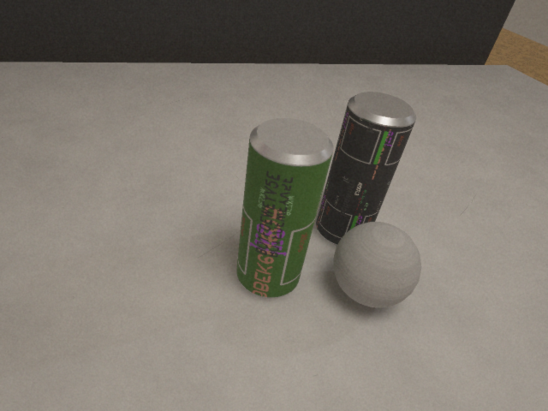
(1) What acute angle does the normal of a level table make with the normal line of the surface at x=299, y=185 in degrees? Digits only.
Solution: 90
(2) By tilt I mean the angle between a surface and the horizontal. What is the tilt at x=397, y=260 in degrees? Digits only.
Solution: 36
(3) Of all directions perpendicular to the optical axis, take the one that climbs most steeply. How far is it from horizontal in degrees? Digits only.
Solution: 51
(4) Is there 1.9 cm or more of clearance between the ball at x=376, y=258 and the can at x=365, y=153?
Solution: no
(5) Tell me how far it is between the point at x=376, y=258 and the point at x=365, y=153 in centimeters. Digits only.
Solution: 8.0
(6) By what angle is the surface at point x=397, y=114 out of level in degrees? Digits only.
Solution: 1
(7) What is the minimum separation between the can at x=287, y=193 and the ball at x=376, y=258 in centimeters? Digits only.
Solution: 2.3
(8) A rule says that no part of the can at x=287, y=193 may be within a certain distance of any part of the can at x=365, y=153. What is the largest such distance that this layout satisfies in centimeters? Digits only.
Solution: 4.3
